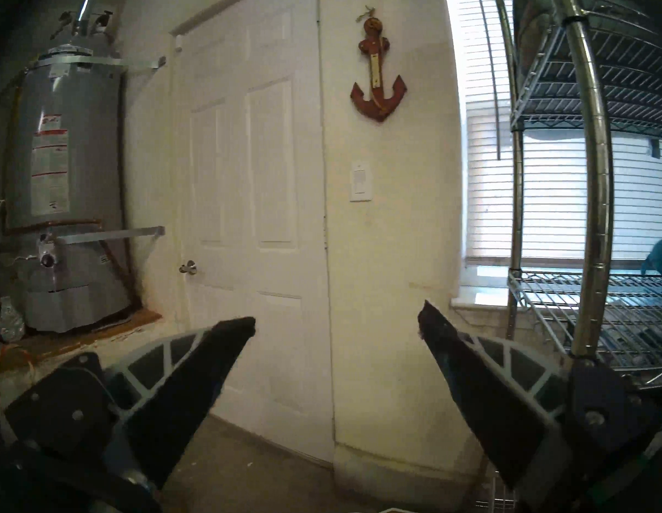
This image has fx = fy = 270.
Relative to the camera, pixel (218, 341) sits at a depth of 9.1 cm.
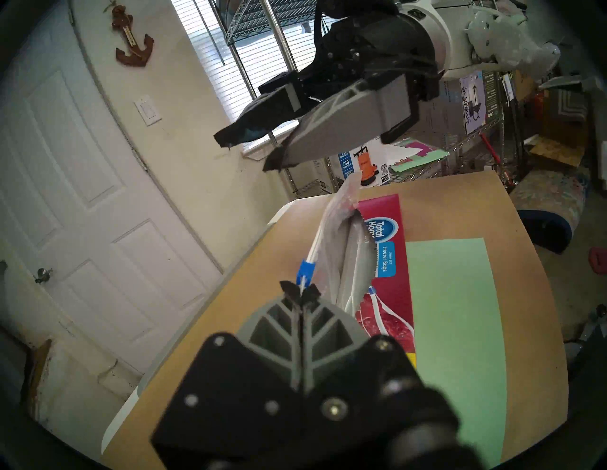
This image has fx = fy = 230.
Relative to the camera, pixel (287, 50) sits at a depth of 54.2 cm.
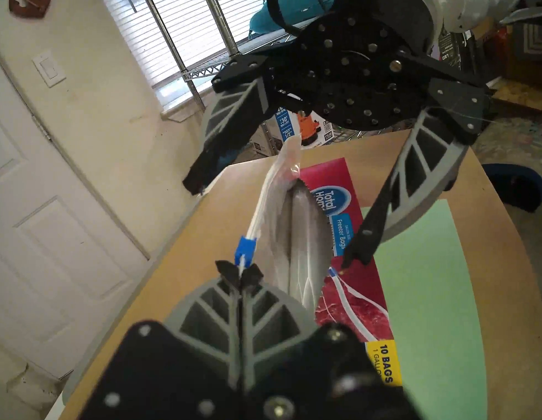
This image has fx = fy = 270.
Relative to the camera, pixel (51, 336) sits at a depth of 105.3 cm.
